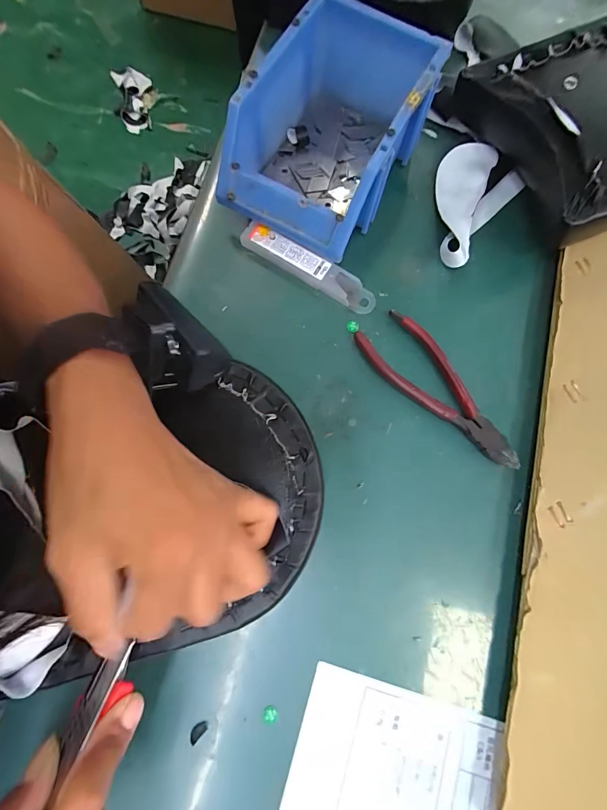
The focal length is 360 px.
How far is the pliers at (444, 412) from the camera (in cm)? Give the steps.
Edge pixels: (358, 328), (490, 460)
Real size parallel to the image plane: about 14.9 cm
Size in the image = sqrt((490 - 358)^2 + (460 - 328)^2) = 187 px
Distance from the camera = focal length * real size / size in the image = 360 * 14.9 / 187 = 28.7 cm
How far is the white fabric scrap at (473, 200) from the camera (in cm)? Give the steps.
Edge pixels: (513, 171), (443, 264)
Real size parallel to the image plane: about 10.6 cm
Size in the image = sqrt((513 - 443)^2 + (264 - 171)^2) = 116 px
Distance from the camera = focal length * real size / size in the image = 360 * 10.6 / 116 = 32.9 cm
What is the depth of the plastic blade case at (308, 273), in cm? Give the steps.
Edge pixels: (244, 229), (375, 306)
Real size parallel to the image plane: about 13.1 cm
Size in the image = sqrt((375 - 244)^2 + (306 - 229)^2) = 152 px
Distance from the camera = focal length * real size / size in the image = 360 * 13.1 / 152 = 31.0 cm
